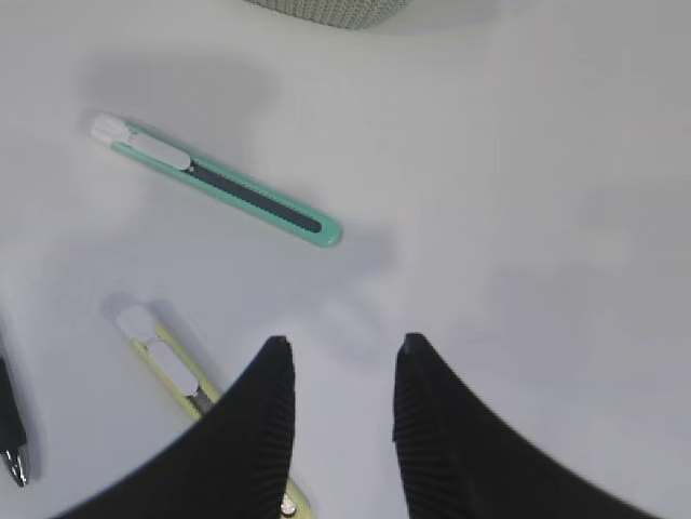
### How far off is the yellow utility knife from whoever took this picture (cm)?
Looks like 23.4 cm.

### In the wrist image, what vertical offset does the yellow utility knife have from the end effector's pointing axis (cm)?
Offset is 7.3 cm down.

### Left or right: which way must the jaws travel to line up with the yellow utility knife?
My answer: left.

